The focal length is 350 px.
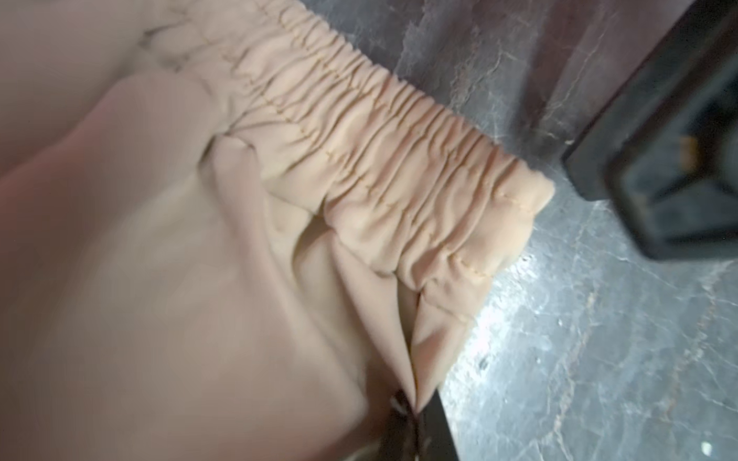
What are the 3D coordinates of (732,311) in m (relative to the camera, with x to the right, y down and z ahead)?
(0.155, 0.033, 0.134)

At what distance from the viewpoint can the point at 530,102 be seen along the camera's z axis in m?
0.13

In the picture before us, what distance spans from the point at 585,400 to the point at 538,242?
2.25 inches

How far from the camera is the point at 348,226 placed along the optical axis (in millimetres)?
97

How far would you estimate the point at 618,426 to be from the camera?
0.414 ft

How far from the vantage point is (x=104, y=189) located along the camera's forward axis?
0.320 feet

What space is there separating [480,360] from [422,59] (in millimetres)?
100

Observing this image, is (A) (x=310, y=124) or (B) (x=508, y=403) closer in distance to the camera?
(A) (x=310, y=124)

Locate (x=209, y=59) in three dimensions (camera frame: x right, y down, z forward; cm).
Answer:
(-4.3, -4.4, 10.1)

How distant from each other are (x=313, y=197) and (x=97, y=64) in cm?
6.4

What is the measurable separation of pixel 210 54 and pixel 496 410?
13.7 cm

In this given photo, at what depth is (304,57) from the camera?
0.339ft

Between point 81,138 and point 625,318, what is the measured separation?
7.13 inches

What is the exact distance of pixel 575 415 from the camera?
0.12m

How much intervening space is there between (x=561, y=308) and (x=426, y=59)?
98mm

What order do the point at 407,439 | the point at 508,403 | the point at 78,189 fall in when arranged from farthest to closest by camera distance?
the point at 508,403 > the point at 78,189 > the point at 407,439

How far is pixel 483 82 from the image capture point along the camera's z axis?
0.405 feet

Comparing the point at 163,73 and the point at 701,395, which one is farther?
the point at 701,395

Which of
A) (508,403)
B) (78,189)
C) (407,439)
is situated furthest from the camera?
(508,403)

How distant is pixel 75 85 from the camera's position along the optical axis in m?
0.10

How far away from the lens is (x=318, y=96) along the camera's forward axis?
10.1cm

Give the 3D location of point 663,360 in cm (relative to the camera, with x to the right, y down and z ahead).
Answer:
(11.7, 4.8, 12.9)

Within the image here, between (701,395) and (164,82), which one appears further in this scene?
(701,395)
